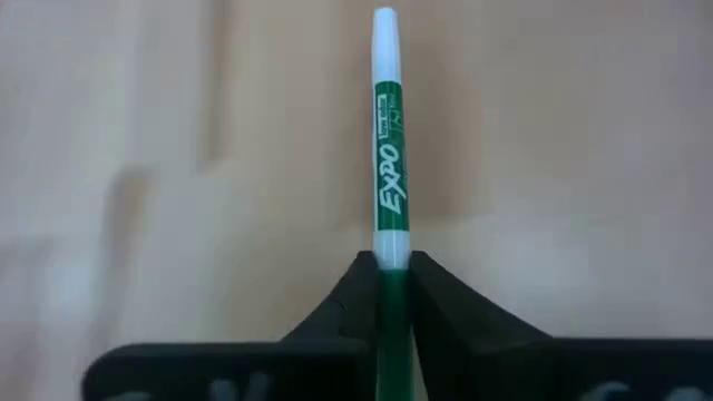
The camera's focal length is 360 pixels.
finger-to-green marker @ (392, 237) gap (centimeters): 1.7
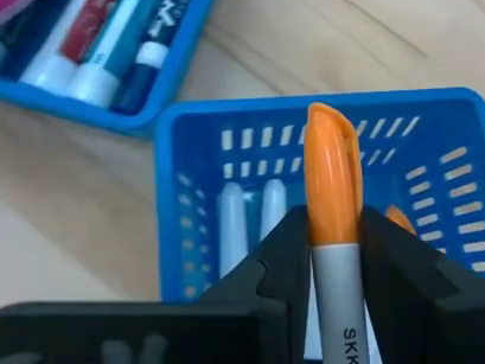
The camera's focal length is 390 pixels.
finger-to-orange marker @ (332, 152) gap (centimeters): 2.0
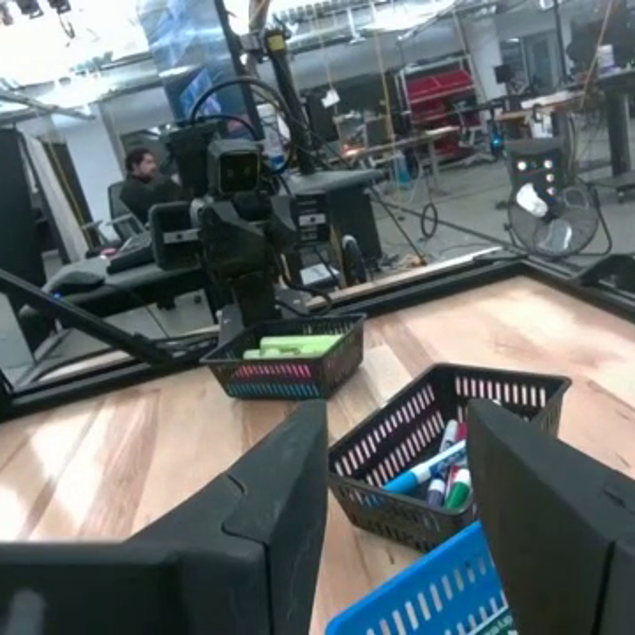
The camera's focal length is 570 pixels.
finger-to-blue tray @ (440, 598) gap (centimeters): 18.4
